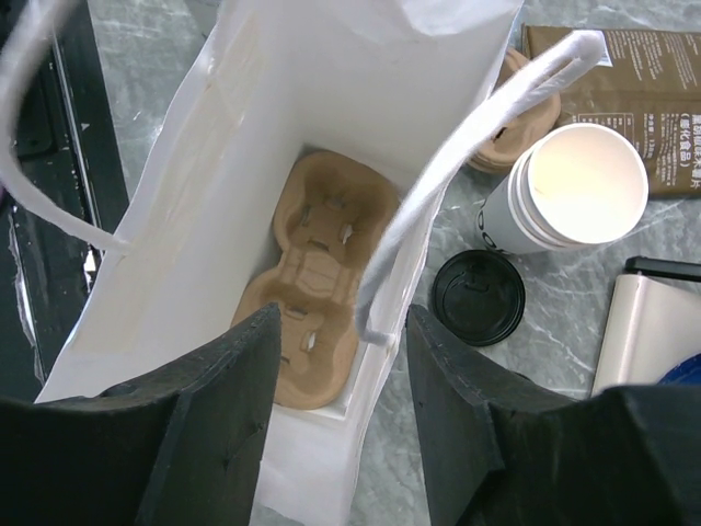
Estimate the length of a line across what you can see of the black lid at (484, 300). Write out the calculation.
Real size ≈ 9.0 cm
Edge pixels: (446, 263), (513, 329)
Size in the image = √((513 − 446)² + (329 − 263)²) = 94 px
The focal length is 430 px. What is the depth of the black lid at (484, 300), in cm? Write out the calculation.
Distance = focal length × real size ÷ size in the image = 430 × 9.0 ÷ 94 = 41.2 cm
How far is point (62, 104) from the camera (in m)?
0.423
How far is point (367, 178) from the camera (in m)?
0.344
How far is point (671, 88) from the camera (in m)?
0.443
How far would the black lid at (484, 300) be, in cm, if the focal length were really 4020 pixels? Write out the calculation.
Distance = focal length × real size ÷ size in the image = 4020 × 9.0 ÷ 94 = 384.9 cm
